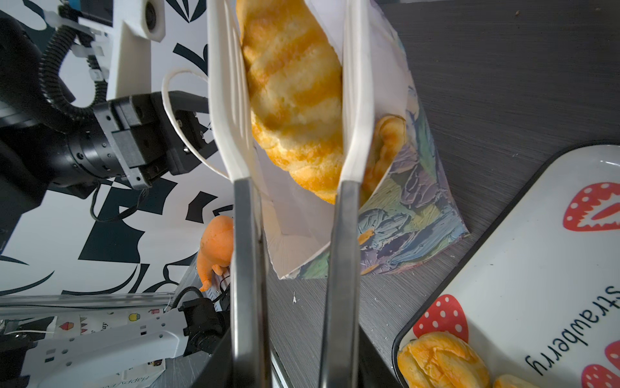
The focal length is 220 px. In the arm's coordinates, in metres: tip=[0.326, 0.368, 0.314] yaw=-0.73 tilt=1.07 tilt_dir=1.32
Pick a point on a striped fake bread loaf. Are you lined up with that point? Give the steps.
Striped fake bread loaf: pixel (294, 100)
Going straight down, the gripper lands at: (428, 307)
Gap right in the image ≈ 0.020 m, ignoring height (the point only appears left of the landing spot because of the viewpoint)
Gap up in the image ≈ 0.088 m
Image right, in the arm's axes = (cos(yaw), sin(yaw)) = (cos(-0.73), sin(-0.73)) = (0.745, -0.667)
Image up, in the arm's axes = (-sin(yaw), cos(yaw)) = (0.667, 0.745)
Move = gap right × image right + gap up × image up = 0.020 × (0.745, -0.667) + 0.088 × (0.667, 0.745) = (0.074, 0.052) m
New position = tip + move = (0.326, 0.368) + (0.074, 0.052) = (0.400, 0.420) m
Distance to move = √(0.074² + 0.052²) = 0.090 m
Lined up (within 0.02 m)? 0.090 ≥ 0.02, so no
